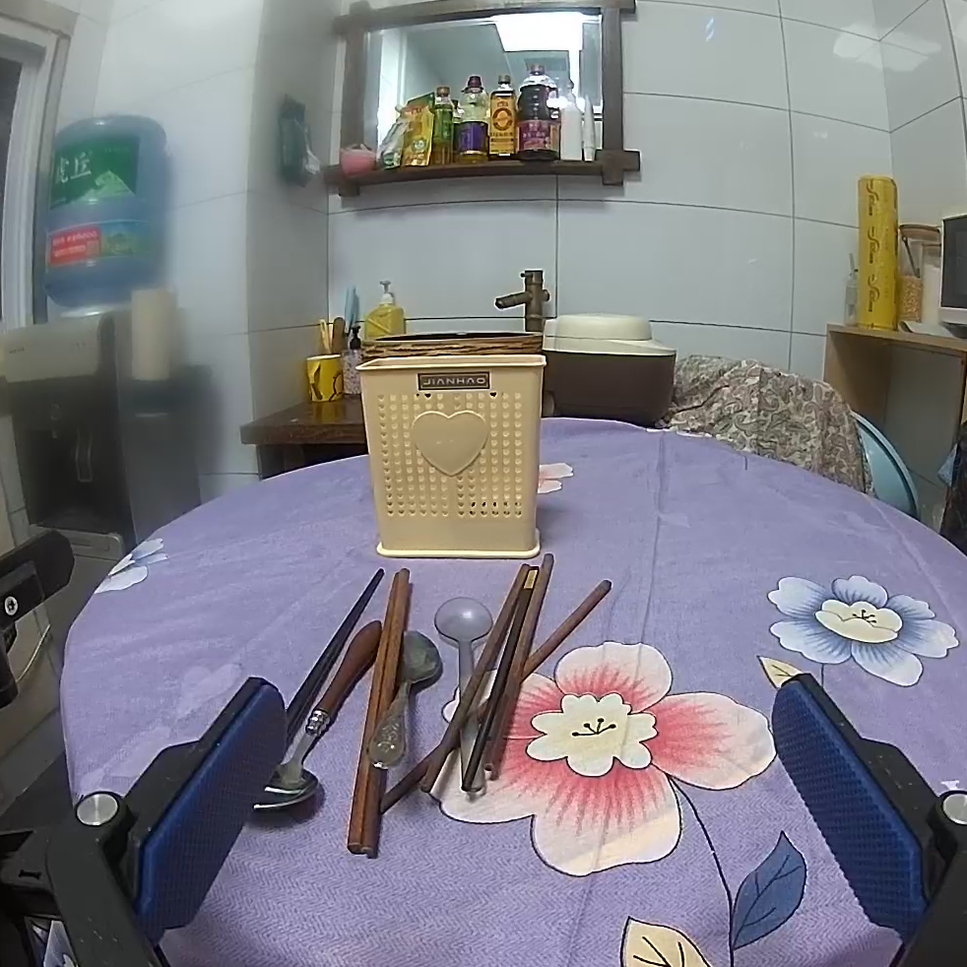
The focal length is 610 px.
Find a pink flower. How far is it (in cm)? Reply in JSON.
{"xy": [600, 741], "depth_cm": 27.8}
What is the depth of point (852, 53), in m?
1.106
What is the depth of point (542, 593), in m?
0.416
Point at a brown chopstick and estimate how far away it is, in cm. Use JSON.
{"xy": [386, 662], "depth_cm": 32.8}
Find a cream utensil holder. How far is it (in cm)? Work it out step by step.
Pixel: (452, 425)
Edge pixels: (452, 356), (452, 556)
Size in pixels = 556 - 356 = 200 px
Physical size ≈ 16.0 cm
Distance = focal length × physical size / size in pixels = 610 × 16.0 / 200 = 48.8 cm
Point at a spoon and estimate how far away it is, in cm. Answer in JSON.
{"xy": [463, 621], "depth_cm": 37.2}
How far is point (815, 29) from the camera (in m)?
1.097
